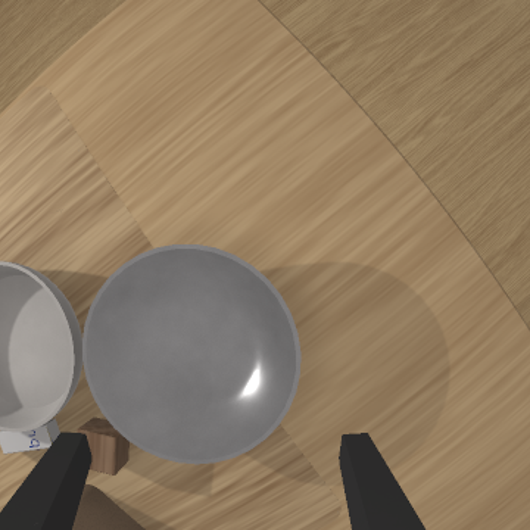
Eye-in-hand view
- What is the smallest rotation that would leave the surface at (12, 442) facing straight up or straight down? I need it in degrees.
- 0 degrees.
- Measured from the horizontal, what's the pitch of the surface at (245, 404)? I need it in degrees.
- 42 degrees.
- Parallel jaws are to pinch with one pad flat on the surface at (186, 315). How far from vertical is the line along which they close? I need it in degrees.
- 0 degrees.
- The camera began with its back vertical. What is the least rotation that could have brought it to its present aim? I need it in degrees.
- 85 degrees.
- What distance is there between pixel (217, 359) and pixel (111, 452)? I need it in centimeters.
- 10.1 cm.
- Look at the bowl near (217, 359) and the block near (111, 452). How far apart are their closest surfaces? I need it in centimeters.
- 1.4 cm.
